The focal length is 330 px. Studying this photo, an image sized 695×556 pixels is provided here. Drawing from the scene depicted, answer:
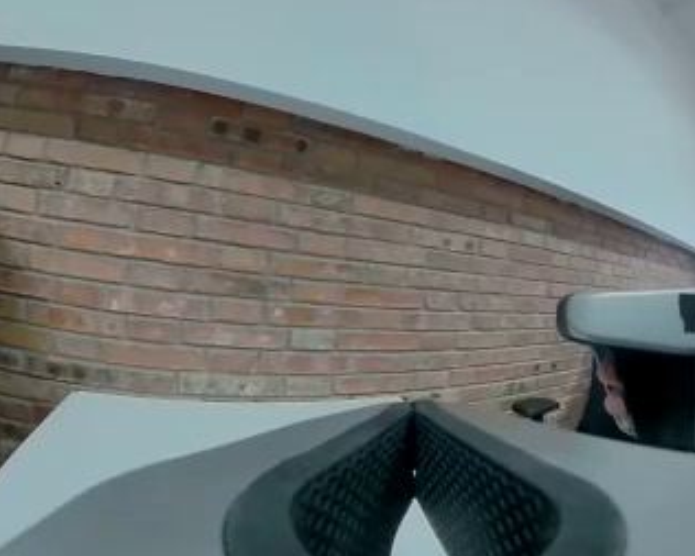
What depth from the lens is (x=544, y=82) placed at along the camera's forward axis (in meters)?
0.839

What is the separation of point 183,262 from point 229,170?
22.5cm

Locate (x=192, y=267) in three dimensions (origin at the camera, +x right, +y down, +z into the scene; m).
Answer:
(-0.340, -0.021, 0.719)

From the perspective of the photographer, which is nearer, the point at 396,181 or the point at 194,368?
the point at 194,368

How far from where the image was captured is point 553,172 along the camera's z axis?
2.839ft

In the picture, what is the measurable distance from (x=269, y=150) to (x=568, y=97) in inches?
39.13

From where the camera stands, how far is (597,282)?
118.1 centimetres

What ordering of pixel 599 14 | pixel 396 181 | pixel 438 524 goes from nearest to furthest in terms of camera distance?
pixel 438 524
pixel 396 181
pixel 599 14

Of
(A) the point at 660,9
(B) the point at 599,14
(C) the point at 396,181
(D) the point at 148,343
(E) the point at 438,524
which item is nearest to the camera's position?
(E) the point at 438,524

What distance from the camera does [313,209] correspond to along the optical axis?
79.0 centimetres

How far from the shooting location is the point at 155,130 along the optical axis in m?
0.663

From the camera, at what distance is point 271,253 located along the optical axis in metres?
0.770

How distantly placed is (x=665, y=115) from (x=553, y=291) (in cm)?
132.5

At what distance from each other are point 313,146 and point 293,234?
219 millimetres

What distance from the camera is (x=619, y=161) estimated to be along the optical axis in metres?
0.993

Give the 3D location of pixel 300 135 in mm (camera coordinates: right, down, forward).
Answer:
(-121, -339, 762)

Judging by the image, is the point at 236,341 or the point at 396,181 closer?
the point at 236,341

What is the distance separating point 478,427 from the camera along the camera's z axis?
0.286ft

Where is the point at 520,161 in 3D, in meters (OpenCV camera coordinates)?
(0.481, -0.331, 0.817)

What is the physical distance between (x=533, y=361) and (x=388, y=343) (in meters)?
0.607

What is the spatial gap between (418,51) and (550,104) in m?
0.505

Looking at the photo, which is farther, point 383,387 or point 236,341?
point 383,387

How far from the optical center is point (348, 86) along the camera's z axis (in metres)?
0.650
